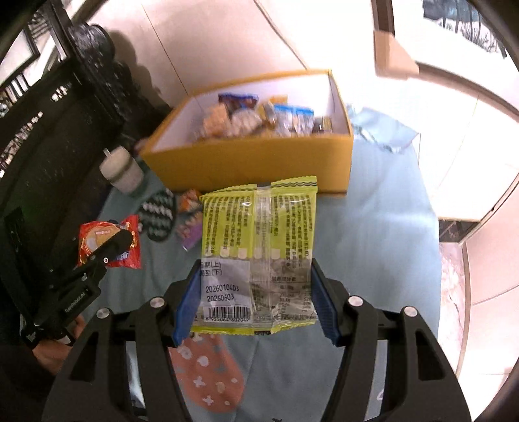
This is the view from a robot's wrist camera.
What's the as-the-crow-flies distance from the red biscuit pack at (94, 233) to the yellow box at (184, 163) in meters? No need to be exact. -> 0.17 m
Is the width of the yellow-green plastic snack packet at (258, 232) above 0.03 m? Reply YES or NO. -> YES
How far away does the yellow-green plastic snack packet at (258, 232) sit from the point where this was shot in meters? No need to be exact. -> 0.11 m
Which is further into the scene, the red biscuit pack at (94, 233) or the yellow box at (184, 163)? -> the yellow box
